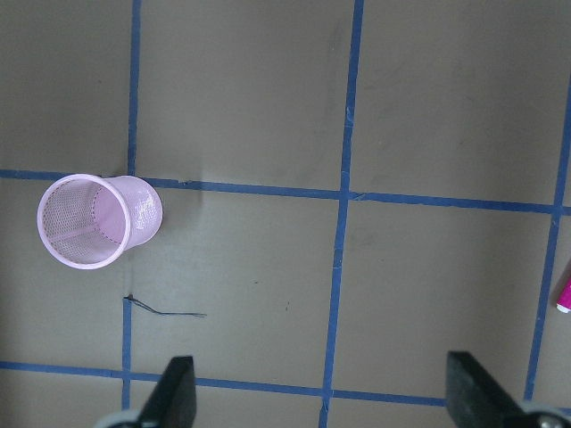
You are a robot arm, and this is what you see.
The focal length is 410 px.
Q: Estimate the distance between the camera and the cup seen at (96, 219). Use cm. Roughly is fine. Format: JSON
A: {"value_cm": 48}
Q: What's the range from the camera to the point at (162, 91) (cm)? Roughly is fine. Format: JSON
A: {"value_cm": 47}
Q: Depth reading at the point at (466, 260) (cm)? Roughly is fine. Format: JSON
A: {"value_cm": 48}
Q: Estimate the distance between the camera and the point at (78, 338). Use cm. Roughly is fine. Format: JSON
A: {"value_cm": 51}
